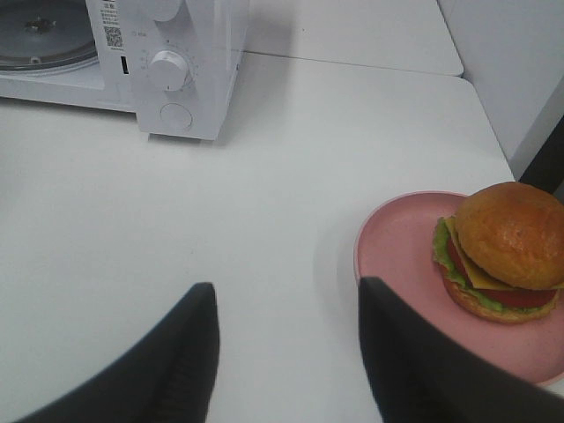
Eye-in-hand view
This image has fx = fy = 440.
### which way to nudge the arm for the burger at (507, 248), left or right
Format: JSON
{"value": "right"}

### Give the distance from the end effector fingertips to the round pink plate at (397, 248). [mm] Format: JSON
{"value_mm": 344}

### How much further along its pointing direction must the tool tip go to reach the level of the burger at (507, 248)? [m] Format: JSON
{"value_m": 0.214}

